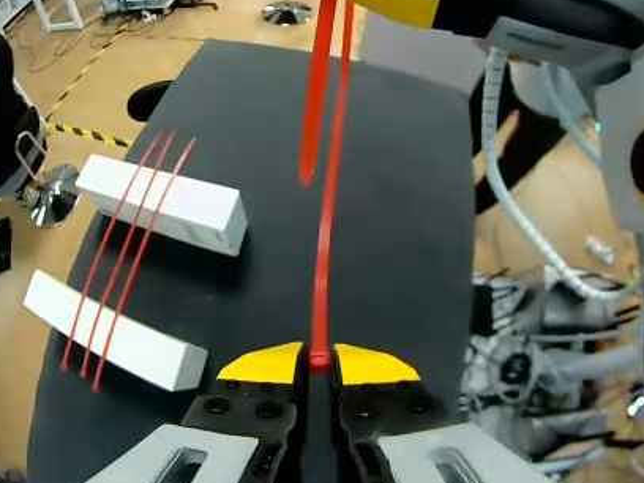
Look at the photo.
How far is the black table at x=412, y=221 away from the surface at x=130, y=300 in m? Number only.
0.500
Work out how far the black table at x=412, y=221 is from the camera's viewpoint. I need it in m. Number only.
0.576
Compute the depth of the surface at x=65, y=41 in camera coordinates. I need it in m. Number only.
1.811
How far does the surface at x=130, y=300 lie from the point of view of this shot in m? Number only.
0.478
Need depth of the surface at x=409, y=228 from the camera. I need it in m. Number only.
0.570
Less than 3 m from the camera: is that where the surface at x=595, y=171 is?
Yep
